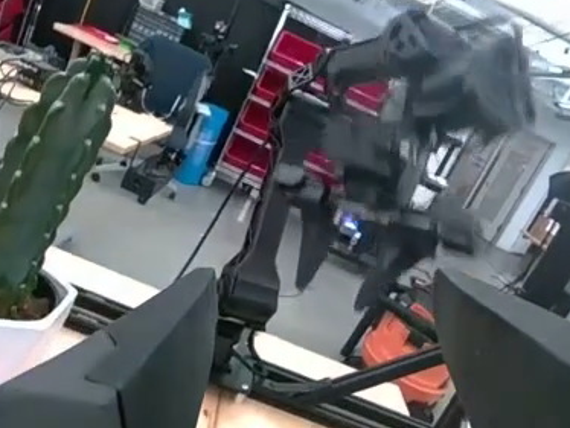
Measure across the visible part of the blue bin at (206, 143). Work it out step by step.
Real span ≈ 73.4 cm
Opposite edges: (186, 183), (219, 106)
Span in pixels = √((219 - 186)² + (183 - 106)²) = 84 px
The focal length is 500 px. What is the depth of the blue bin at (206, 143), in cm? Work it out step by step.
Depth = focal length · real span / span in pixels = 500 · 73.4 / 84 = 436.9 cm
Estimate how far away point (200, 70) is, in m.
3.679
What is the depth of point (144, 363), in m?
0.065
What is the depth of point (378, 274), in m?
0.383
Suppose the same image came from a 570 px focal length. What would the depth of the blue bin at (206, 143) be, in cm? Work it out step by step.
Depth = focal length · real span / span in pixels = 570 · 73.4 / 84 = 498.1 cm
